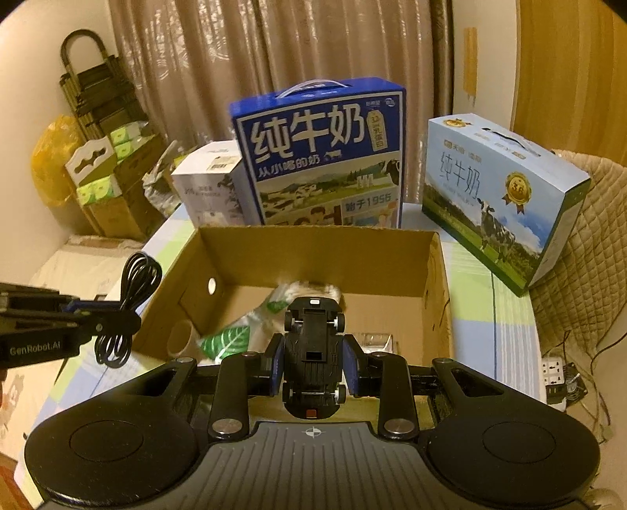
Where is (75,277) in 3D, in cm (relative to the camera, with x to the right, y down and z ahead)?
(-110.9, 2.9, 104.1)

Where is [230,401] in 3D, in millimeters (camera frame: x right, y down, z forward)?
(-21, 33, 66)

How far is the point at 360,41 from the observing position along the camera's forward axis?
98.3 centimetres

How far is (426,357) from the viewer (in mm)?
337

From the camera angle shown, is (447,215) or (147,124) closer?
(447,215)

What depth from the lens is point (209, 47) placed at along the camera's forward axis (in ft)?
3.68

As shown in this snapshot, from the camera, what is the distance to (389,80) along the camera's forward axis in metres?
1.05

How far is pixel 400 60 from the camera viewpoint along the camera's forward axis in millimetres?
985

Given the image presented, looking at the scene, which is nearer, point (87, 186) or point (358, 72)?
point (87, 186)

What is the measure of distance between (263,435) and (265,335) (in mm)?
296

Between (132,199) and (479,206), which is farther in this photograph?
(132,199)

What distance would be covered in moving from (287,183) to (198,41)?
1.45m

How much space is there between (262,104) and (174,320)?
0.30 metres

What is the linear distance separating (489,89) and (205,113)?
1469 millimetres

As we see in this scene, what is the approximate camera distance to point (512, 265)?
0.38m

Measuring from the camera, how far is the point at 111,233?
1167mm

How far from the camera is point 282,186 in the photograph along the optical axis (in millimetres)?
371

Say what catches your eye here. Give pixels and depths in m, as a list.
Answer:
- green-leaf plastic packet [228, 338]: 0.327 m
- small black toy car [312, 348]: 0.131 m
